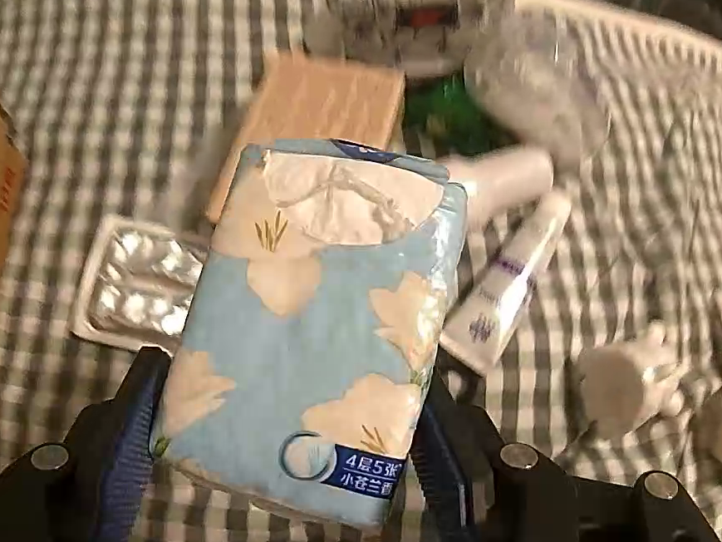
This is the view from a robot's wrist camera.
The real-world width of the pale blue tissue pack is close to 5 cm.
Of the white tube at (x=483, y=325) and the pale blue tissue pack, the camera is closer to the pale blue tissue pack.
